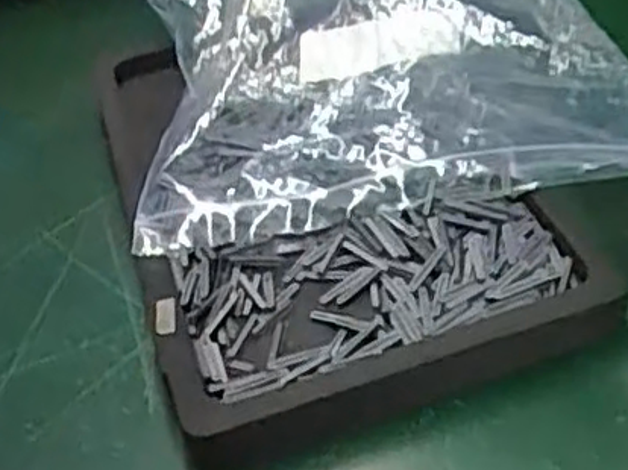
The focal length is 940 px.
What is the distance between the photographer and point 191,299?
33.5 cm

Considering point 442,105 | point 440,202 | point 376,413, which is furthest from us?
point 442,105

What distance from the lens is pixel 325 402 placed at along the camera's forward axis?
0.296 metres

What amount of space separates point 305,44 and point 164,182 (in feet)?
0.426

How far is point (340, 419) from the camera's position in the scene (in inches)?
11.72

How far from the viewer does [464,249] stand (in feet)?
1.115

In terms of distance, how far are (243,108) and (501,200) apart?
0.132 metres

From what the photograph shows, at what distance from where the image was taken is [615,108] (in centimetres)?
40.4

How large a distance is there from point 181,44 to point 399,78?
4.33 inches

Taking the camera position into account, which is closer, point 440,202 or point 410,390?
point 410,390

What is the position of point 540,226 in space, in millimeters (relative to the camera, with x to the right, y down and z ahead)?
(84, -3, 344)

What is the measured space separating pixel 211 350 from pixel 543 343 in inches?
4.37

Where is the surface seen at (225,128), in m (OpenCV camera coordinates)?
(-0.038, -0.046, 0.405)

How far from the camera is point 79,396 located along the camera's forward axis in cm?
33.2

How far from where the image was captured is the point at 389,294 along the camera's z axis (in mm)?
331

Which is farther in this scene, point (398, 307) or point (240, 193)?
point (240, 193)

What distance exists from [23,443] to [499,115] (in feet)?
0.712

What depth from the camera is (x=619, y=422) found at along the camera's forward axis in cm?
29.2

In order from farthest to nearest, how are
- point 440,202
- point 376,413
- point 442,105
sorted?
point 442,105 → point 440,202 → point 376,413

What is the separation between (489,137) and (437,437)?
0.423ft

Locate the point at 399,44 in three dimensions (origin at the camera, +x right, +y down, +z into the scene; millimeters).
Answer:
(40, -88, 434)

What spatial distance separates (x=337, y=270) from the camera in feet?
1.129
